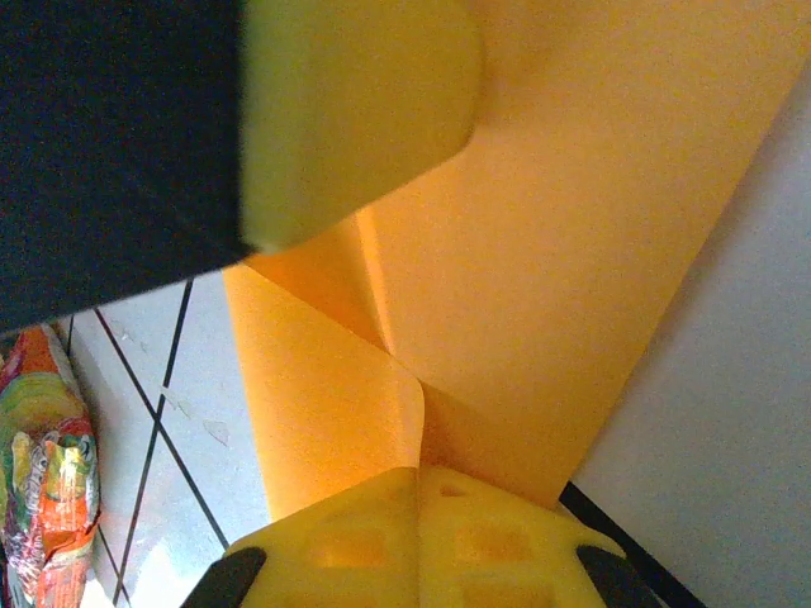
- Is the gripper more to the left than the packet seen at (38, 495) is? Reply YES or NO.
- NO
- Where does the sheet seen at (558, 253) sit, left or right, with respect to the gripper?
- Easy: right.
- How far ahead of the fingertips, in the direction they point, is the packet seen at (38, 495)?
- The packet seen at (38, 495): 0.080 metres.
